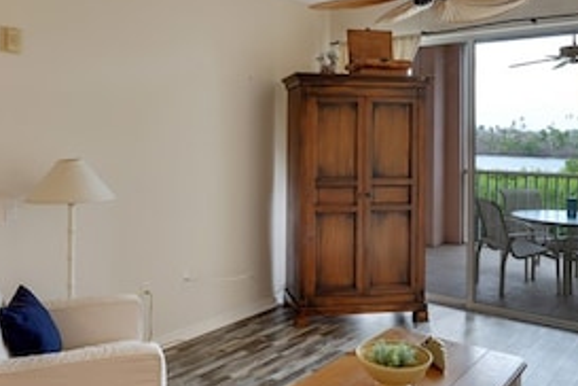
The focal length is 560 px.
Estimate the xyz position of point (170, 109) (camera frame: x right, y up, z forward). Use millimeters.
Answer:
(-829, 595, 3828)

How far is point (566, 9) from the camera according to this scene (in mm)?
4010

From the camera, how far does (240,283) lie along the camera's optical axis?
14.7 feet

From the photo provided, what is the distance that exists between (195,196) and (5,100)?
1519mm

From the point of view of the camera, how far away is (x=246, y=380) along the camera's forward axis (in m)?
3.43

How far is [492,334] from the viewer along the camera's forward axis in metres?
4.22

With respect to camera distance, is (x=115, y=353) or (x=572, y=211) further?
(x=572, y=211)

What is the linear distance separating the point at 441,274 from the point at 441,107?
1.74m

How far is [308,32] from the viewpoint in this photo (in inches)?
195

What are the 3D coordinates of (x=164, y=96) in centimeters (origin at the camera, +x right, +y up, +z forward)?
(-86, 67, 377)

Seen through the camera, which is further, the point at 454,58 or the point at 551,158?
the point at 454,58

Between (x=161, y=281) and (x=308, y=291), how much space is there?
1103mm

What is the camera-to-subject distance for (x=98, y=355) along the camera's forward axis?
2.16m

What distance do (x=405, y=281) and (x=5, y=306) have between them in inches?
114

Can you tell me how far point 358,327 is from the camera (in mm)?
4345

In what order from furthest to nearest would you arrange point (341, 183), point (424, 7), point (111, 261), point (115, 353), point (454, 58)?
point (454, 58), point (341, 183), point (111, 261), point (424, 7), point (115, 353)

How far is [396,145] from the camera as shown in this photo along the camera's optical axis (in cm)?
431

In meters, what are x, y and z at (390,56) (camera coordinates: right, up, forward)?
(0.78, 1.07, 4.28)

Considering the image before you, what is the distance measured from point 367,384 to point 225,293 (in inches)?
88.1

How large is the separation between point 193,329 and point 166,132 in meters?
1.43

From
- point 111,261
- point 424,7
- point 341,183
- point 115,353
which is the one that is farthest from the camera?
point 341,183

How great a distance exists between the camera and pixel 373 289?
4.38 m

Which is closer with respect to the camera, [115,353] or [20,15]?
[115,353]
